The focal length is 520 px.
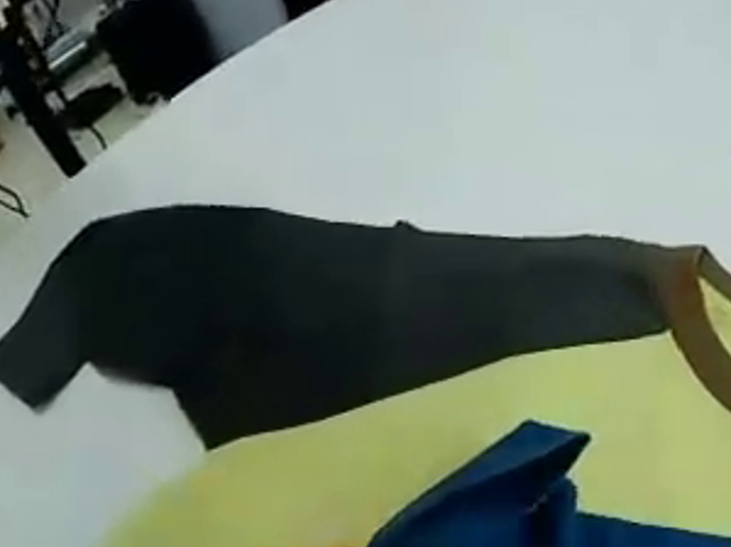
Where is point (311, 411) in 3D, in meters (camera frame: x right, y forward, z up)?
(-0.021, 0.193, -0.053)

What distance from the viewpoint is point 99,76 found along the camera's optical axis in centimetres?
304.8

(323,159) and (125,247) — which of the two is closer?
(125,247)

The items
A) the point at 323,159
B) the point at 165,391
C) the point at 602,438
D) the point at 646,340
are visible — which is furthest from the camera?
the point at 323,159

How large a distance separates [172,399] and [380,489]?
106 mm

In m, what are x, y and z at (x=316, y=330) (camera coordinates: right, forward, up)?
(-0.021, 0.218, -0.024)

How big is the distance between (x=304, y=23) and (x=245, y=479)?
0.48m

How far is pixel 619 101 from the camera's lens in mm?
297

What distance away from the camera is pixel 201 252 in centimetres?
26.3

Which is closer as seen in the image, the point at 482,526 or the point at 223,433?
the point at 482,526

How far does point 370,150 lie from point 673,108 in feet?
0.66

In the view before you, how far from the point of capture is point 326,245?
0.829 ft

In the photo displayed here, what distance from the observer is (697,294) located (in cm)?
18.5

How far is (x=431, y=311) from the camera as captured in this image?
213 millimetres

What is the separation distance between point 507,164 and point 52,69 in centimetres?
416.8

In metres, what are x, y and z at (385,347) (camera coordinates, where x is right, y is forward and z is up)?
(0.008, 0.206, -0.030)

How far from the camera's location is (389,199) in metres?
0.27

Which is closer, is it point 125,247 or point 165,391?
point 165,391

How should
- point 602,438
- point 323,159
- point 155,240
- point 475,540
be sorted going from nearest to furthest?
point 475,540 → point 602,438 → point 155,240 → point 323,159

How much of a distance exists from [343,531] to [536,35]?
39.3cm

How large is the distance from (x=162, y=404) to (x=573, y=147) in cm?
25.5

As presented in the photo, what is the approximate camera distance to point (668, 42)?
348 mm

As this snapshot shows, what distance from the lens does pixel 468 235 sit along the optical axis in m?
0.24
